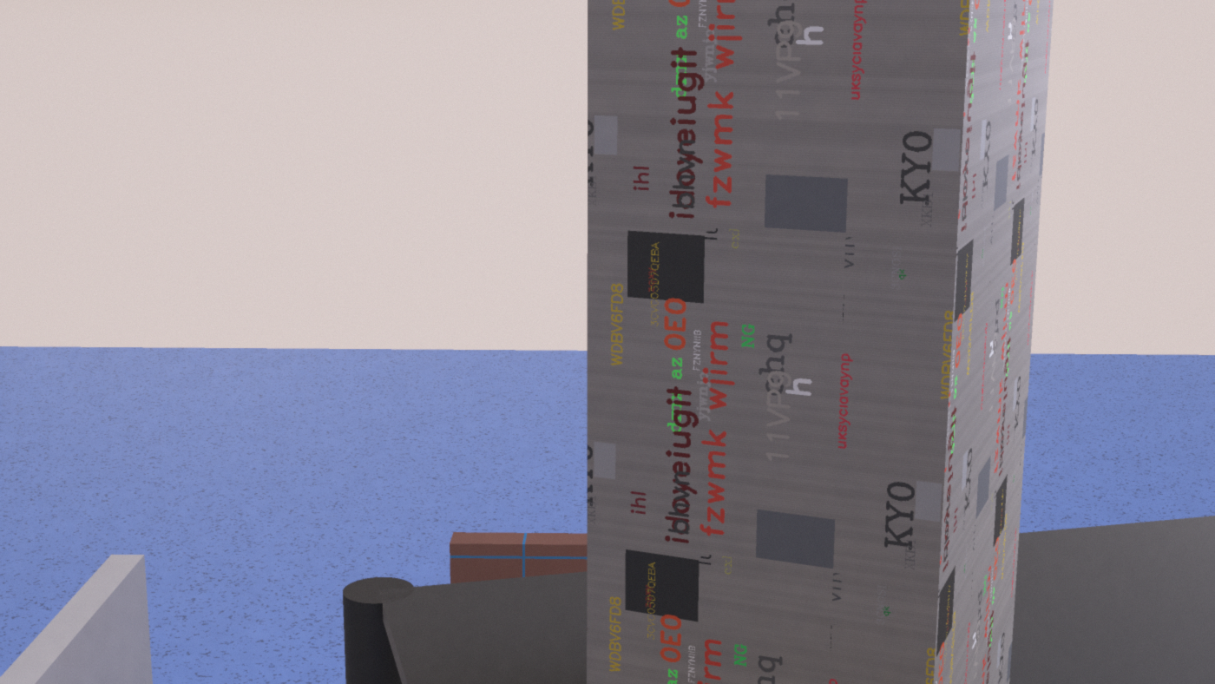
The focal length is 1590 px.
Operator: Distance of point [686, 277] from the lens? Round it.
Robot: 0.28 meters
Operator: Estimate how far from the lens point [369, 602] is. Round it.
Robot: 0.43 meters
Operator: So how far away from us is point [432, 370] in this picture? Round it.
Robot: 4.56 meters
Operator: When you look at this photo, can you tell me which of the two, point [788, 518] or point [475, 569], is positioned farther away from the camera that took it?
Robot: Point [475, 569]
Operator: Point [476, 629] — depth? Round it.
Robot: 0.41 meters
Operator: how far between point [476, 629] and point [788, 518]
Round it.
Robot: 0.16 meters
